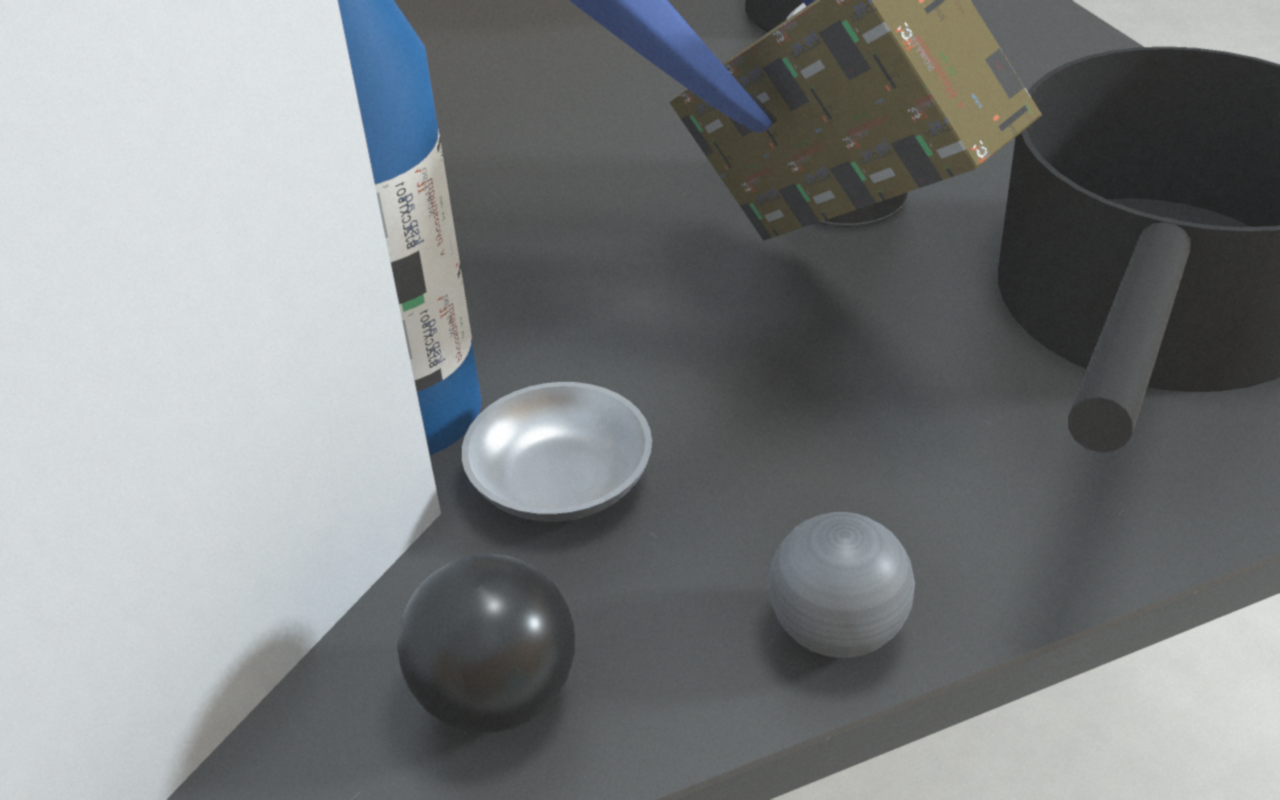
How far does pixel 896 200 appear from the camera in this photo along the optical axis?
0.759 metres

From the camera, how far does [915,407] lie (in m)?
0.647

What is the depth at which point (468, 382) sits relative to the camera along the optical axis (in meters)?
0.636

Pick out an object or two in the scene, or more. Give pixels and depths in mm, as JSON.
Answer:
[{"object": "box", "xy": [860, 108], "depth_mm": 551}, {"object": "pot", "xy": [1165, 164], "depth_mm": 748}]

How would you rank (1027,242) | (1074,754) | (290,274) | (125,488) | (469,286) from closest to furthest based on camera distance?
1. (125,488)
2. (290,274)
3. (1027,242)
4. (469,286)
5. (1074,754)

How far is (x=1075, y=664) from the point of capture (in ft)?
1.820

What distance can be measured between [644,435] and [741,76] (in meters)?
0.168

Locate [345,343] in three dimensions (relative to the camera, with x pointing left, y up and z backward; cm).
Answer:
(11.1, 2.1, -50.7)

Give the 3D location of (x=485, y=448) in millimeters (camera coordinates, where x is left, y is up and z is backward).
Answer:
(71, -22, -619)

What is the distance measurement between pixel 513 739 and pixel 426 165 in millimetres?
232

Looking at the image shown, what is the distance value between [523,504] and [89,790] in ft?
0.702

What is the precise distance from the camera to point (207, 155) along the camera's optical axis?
417 mm

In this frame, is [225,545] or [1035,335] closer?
[225,545]

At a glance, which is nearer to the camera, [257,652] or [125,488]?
[125,488]

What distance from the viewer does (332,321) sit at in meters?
0.496

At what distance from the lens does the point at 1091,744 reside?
1.381 m

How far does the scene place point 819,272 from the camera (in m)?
0.731

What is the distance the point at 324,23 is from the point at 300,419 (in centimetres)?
14.4
